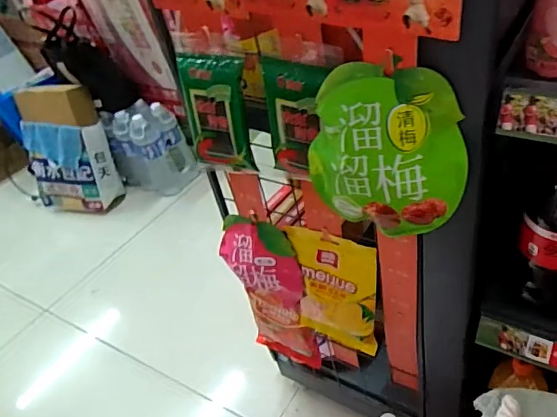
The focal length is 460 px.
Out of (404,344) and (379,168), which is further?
(404,344)

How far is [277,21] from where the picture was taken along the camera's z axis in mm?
452

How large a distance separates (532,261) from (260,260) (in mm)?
375

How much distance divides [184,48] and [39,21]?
145.7 cm

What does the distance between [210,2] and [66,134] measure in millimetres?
1334

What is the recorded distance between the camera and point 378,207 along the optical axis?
448mm

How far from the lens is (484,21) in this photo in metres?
0.33

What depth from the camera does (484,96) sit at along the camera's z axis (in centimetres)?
37.1

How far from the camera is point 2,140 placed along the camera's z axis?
79.80 inches

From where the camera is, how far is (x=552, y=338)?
52.3 cm

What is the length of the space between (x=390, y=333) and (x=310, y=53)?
43.3 centimetres

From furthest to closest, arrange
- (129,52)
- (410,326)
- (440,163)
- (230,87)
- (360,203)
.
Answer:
(129,52)
(410,326)
(230,87)
(360,203)
(440,163)

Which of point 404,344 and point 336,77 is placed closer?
point 336,77

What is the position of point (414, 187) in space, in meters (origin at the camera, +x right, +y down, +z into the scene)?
(0.129, -0.020, 0.419)

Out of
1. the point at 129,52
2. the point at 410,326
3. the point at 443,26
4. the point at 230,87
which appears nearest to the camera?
the point at 443,26

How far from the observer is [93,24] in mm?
1685

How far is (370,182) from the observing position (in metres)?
0.44

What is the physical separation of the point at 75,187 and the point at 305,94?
1.40 m

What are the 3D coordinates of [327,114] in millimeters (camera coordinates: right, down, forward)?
(51, -93, 452)

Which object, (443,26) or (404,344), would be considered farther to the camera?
(404,344)

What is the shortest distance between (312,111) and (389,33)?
12.1 centimetres

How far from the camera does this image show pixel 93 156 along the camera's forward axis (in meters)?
1.63

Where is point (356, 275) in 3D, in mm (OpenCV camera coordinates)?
(109, 91, 621)
